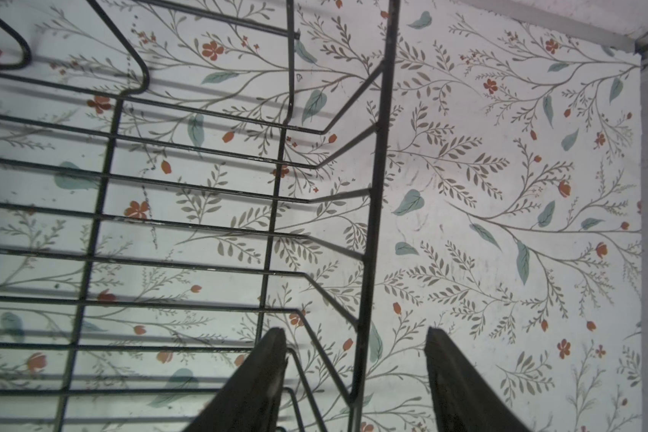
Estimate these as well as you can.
Up or down, going by the wrist camera, to point the end effector at the rack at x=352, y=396?
1: up
2: down

2

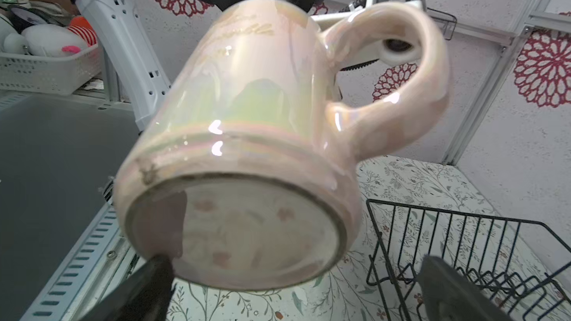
Up or down, going by the wrist camera, to point the end effector at the pearly pink mug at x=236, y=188?
1: up
2: down

1

